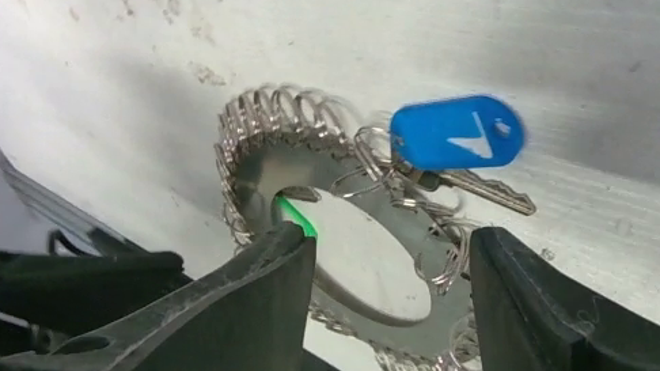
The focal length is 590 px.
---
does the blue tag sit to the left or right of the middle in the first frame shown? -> right
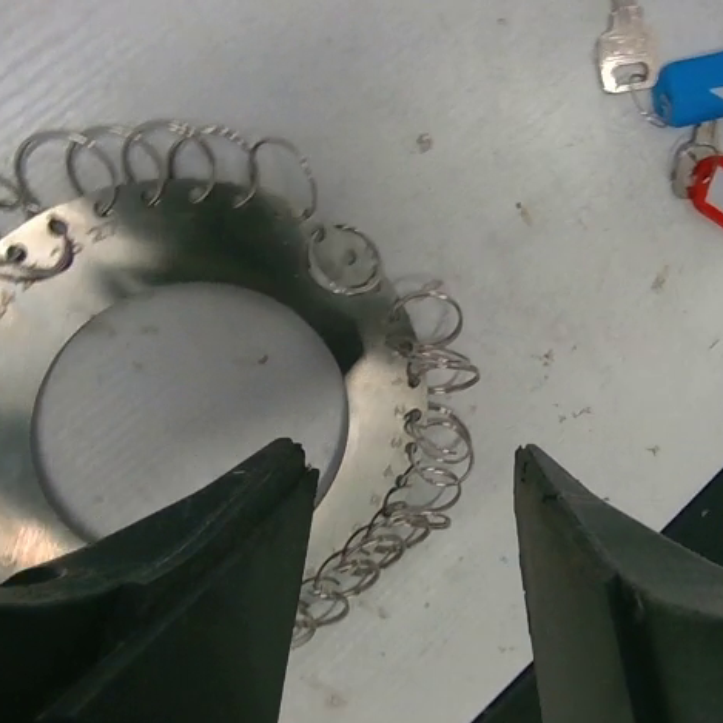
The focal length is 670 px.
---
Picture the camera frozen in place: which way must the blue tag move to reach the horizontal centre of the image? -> left
